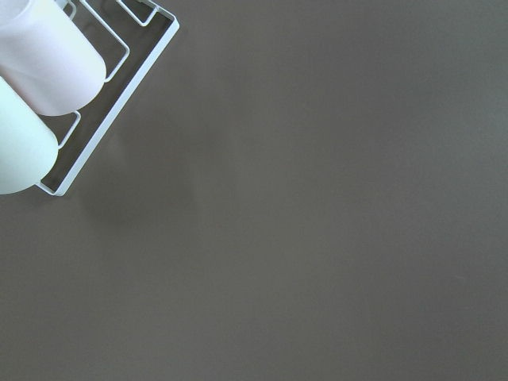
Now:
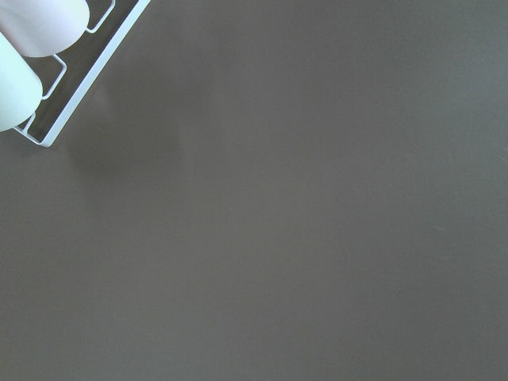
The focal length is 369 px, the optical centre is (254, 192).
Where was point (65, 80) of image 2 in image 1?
[78, 131]
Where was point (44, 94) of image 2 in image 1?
[58, 145]
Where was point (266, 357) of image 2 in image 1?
out of view
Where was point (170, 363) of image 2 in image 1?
out of view
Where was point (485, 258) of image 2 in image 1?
out of view
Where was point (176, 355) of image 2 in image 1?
out of view
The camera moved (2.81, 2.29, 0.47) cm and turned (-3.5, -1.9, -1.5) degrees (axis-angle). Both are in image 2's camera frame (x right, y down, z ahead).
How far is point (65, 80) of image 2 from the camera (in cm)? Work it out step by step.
Same point in image 1: (78, 131)
Lens distortion: small
Without the rotation = (78, 131) rotated by (3.5, 1.9, 1.5) degrees = (93, 104)
Disparity in x = 93 − 65 = 28 px
Pixels from centre = 93 − 254 = -161 px
Depth = (focal length × move right − pixels from centre × move ahead) ÷ disparity = (369 × 2.81 − (-161) × 0.47) ÷ 28 = (1036.89 − (-75.67)) ÷ 28 = 1112.56 ÷ 28 = 39.7 cm
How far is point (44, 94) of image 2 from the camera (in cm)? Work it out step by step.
Same point in image 1: (58, 145)
Lens distortion: small
Without the rotation = (58, 145) rotated by (3.5, 1.9, 1.5) degrees = (73, 118)
Disparity in x = 73 − 44 = 29 px
Pixels from centre = 73 − 254 = -181 px
Depth = (focal length × move right − pixels from centre × move ahead) ÷ disparity = (369 × 2.81 − (-181) × 0.47) ÷ 29 = (1036.89 − (-85.07)) ÷ 29 = 1121.96 ÷ 29 = 38.7 cm
